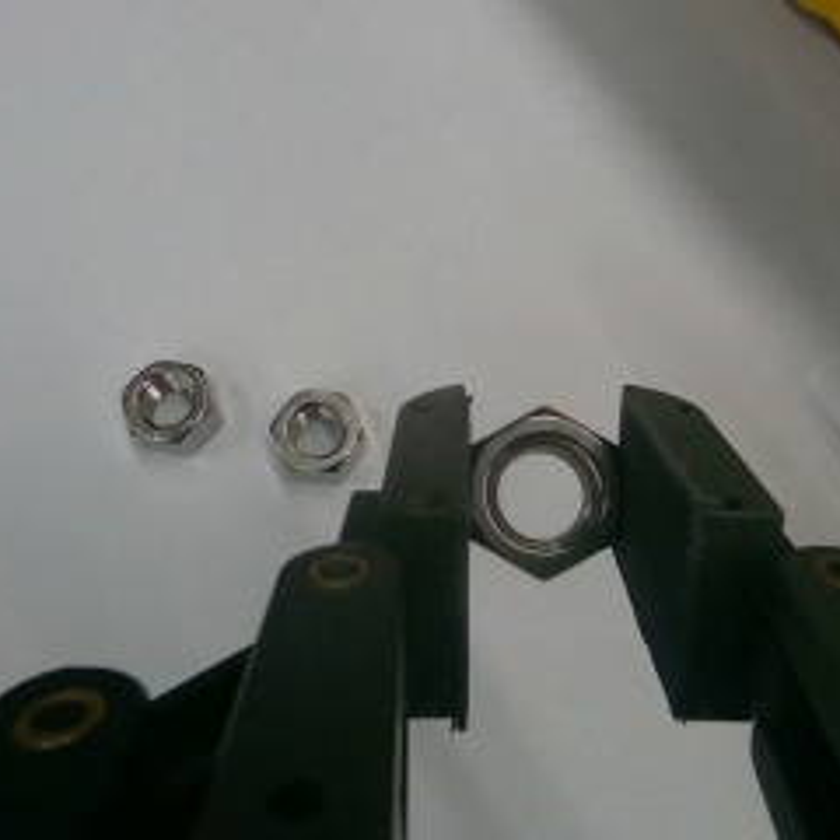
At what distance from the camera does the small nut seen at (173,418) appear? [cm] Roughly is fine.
20 centimetres.
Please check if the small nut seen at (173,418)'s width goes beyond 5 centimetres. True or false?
False.
